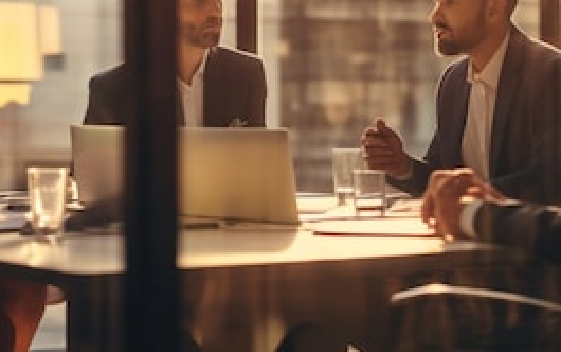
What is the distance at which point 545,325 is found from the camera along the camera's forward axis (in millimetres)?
2521

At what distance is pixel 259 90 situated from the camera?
15.6ft

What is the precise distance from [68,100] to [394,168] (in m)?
0.78

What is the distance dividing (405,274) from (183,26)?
2.61ft

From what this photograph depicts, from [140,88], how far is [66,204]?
87cm

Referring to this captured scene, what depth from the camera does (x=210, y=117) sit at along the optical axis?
2.89 meters

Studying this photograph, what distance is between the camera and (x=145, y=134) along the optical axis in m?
2.01

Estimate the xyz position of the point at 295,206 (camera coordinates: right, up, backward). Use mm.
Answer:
(30, -64, -3318)

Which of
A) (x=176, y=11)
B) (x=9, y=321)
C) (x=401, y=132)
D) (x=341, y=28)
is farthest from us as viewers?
(x=341, y=28)

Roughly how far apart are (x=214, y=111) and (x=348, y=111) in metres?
1.67

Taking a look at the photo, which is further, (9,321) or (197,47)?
(9,321)

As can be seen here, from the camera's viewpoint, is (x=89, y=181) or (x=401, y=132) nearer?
(x=89, y=181)

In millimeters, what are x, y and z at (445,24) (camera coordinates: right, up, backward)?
(403, 371, -3942)

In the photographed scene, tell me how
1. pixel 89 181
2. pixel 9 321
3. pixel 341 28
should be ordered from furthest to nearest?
pixel 341 28
pixel 9 321
pixel 89 181

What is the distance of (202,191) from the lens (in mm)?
2329

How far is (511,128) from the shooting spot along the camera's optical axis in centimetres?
294

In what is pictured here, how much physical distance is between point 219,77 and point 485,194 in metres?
1.41

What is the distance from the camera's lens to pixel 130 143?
2018 mm

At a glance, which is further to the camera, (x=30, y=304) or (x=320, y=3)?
(x=320, y=3)

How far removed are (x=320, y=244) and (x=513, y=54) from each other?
2.06ft

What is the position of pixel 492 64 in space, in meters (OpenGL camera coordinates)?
(0.45, 0.24, -3.43)

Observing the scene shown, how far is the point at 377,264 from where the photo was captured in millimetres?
2767

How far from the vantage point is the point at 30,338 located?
277 centimetres
